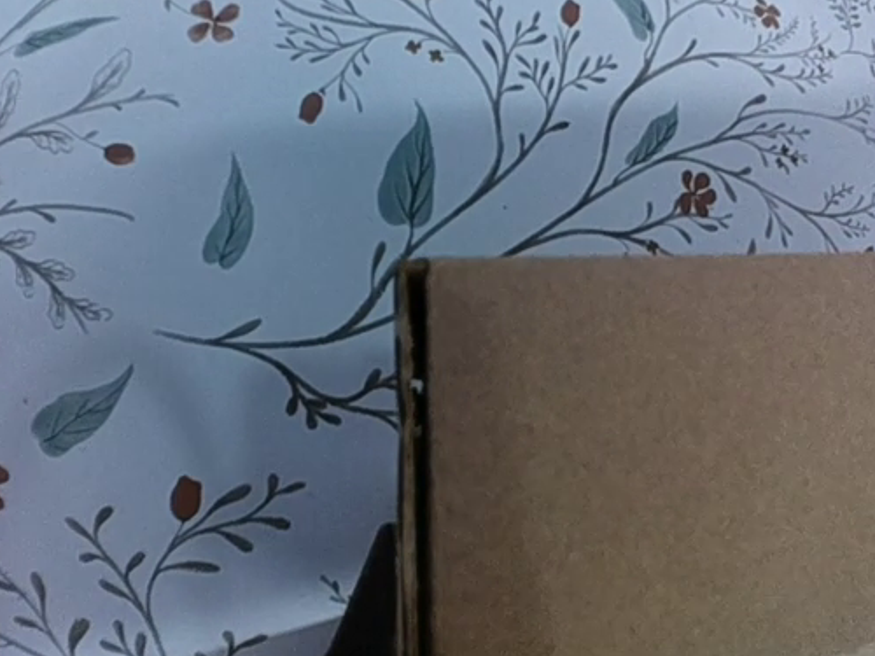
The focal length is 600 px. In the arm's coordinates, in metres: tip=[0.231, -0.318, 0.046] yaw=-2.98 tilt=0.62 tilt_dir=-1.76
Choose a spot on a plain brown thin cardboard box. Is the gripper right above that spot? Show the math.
Plain brown thin cardboard box: pixel (692, 462)
Where the gripper would land: (380, 487)
Gap right in the image: about 0.015 m
Gap up in the image: about 0.024 m
Image right, in the arm's axes = (cos(yaw), sin(yaw)) = (cos(-2.98), sin(-2.98)) = (-0.987, -0.161)
Image up, in the arm's axes = (-sin(yaw), cos(yaw)) = (0.161, -0.987)
Move = gap right * image right + gap up * image up = 0.015 * (-0.987, -0.161) + 0.024 * (0.161, -0.987) = (-0.011, -0.026) m
New position = tip + move = (0.231, -0.318) + (-0.011, -0.026) = (0.220, -0.344) m
Length of the move = sqrt((-0.011)^2 + (-0.026)^2) = 0.028 m
Lined up (within 0.02 m)? 0.028 >= 0.02, so no
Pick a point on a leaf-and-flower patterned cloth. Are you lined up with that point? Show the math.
Leaf-and-flower patterned cloth: pixel (196, 77)
Where the gripper would land: (380, 487)
Gap right in the image: about -0.048 m
Gap up in the image: about 0.100 m
Image right, in the arm's axes = (cos(yaw), sin(yaw)) = (cos(-2.98), sin(-2.98)) = (-0.987, -0.161)
Image up, in the arm's axes = (-sin(yaw), cos(yaw)) = (0.161, -0.987)
Move = gap right * image right + gap up * image up = -0.048 * (-0.987, -0.161) + 0.100 * (0.161, -0.987) = (0.063, -0.091) m
New position = tip + move = (0.231, -0.318) + (0.063, -0.091) = (0.294, -0.409) m
Length of the move = sqrt(0.063^2 + (-0.091)^2) = 0.111 m
Lined up (within 0.02 m)? 0.111 >= 0.02, so no
